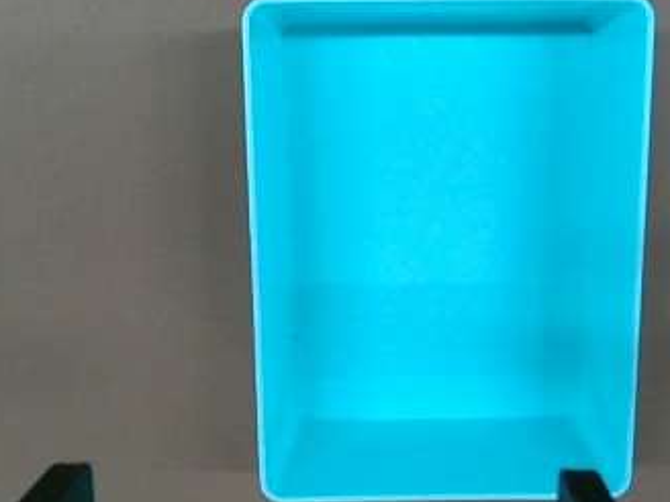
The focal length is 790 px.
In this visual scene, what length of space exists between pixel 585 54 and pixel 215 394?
0.371 m

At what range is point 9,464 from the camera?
640 millimetres

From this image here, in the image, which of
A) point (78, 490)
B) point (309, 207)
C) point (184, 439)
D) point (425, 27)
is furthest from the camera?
point (184, 439)

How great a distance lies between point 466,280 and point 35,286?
0.320 meters

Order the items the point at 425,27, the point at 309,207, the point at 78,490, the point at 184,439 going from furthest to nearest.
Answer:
1. the point at 184,439
2. the point at 309,207
3. the point at 425,27
4. the point at 78,490

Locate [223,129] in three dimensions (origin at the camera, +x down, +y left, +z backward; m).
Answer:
(-0.088, 0.079, -0.569)

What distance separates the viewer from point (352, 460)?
555 mm

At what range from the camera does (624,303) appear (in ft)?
1.667

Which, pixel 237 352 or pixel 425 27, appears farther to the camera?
pixel 237 352

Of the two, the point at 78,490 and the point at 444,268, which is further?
the point at 444,268

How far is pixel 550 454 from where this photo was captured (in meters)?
0.557

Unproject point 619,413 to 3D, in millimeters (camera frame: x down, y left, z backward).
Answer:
(107, -189, -520)

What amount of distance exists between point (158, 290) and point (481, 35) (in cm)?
30.0

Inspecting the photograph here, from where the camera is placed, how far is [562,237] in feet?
1.860

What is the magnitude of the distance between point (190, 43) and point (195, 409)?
0.899 feet

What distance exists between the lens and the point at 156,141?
57.4 cm

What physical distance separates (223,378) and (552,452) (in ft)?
0.813

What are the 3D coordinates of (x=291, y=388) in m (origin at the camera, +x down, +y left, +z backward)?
(0.099, 0.031, -0.585)

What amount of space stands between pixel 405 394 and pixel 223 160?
0.221 m

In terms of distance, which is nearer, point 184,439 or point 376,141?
point 376,141

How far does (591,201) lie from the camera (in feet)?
1.825

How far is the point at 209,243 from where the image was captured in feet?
1.933

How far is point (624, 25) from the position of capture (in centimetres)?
48.1
